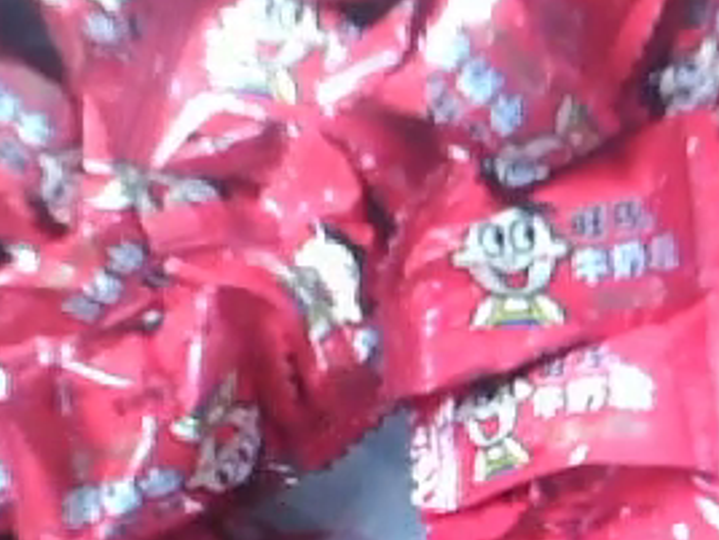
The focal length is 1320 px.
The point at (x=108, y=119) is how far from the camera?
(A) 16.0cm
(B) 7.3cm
A
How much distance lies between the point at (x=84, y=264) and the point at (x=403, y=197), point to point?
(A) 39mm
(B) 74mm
A
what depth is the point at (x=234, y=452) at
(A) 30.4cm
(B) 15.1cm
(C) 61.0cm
B
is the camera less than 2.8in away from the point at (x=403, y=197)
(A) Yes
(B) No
B
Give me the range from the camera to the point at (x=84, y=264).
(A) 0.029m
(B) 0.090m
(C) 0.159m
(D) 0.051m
C
